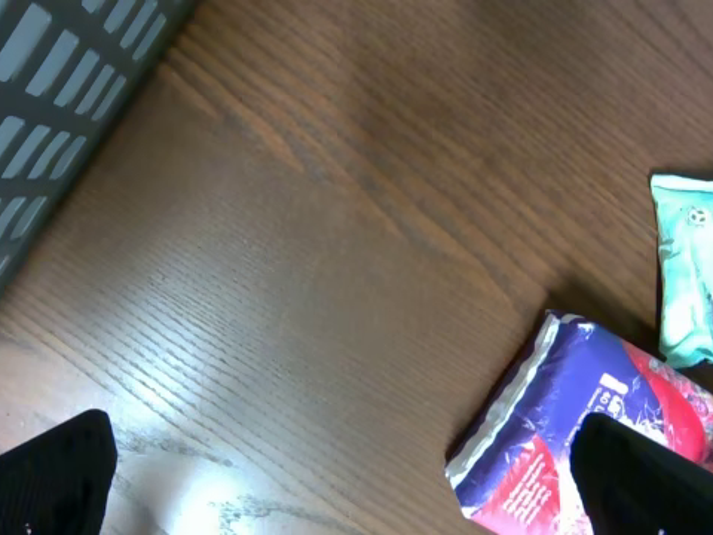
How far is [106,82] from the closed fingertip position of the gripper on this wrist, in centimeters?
20.7

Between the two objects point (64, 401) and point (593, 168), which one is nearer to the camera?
point (64, 401)

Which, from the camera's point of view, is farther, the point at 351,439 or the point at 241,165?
the point at 351,439

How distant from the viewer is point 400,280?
311mm

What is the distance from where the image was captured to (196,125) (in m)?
0.288

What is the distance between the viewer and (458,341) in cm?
31.9

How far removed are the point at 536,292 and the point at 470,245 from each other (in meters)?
0.055

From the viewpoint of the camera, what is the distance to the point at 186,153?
288 mm

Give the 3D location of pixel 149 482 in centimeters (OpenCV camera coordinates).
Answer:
(-13.3, 13.8, 30.4)

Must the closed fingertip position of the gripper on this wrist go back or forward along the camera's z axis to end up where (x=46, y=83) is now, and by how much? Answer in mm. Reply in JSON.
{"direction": "forward", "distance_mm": 78}

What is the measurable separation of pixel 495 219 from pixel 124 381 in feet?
0.843

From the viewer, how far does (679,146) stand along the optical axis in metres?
0.324

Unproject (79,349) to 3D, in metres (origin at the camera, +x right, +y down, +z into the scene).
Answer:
(-0.172, 0.051, 0.291)

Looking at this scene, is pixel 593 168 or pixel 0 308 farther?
pixel 593 168

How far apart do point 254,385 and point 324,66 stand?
0.668 feet

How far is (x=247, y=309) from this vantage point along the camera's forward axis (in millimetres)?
301

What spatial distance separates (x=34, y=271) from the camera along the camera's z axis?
0.284 meters

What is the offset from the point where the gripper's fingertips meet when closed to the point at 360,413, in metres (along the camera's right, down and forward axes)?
(0.007, 0.062, 0.220)

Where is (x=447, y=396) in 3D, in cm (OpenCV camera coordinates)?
(6.0, 8.5, 32.1)

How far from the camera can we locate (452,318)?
12.48 inches

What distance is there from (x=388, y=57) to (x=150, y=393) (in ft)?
0.841

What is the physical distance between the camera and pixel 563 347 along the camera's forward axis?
280 millimetres

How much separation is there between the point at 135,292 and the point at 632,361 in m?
0.295

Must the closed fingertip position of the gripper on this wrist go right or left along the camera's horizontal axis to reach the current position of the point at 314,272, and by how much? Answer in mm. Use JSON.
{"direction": "left", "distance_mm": 23}

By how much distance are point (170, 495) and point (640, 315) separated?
33.5cm
